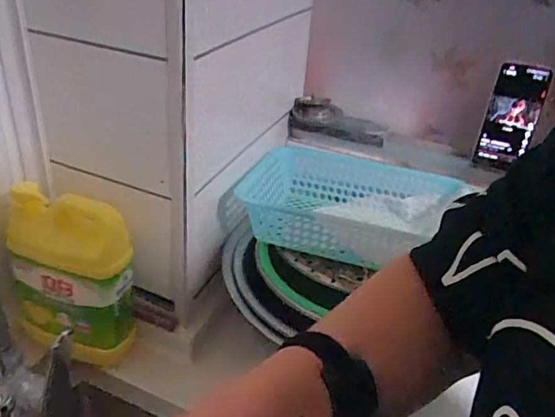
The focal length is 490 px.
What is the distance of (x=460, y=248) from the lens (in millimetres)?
342

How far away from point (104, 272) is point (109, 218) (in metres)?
0.06

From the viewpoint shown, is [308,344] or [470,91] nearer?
[308,344]

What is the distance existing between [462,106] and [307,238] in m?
0.35

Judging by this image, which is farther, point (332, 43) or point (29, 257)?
point (332, 43)

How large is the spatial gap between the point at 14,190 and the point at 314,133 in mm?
449

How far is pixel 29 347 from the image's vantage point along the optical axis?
635mm

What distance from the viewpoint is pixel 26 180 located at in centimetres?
58.5

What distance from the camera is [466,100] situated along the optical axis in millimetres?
758

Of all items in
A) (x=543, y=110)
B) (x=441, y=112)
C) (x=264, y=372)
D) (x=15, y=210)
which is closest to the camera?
(x=264, y=372)

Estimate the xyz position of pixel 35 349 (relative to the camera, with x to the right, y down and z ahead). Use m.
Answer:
(-0.316, 0.184, 0.637)

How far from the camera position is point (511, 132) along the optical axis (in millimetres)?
728

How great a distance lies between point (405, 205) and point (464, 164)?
13.3cm

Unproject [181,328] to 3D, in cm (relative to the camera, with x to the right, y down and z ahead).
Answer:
(-12.4, 15.5, 63.6)

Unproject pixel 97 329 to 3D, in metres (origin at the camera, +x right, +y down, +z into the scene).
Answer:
(-0.219, 0.147, 0.596)

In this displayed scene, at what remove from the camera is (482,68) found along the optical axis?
719 mm

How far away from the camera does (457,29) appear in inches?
26.79

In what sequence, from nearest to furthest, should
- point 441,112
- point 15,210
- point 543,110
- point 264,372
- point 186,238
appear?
point 264,372 → point 15,210 → point 186,238 → point 543,110 → point 441,112

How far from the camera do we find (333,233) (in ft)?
1.93

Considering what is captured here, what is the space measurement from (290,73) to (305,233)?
33.4cm

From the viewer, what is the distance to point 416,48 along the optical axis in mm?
764

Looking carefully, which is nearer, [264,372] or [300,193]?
[264,372]

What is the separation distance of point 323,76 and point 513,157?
0.34 meters
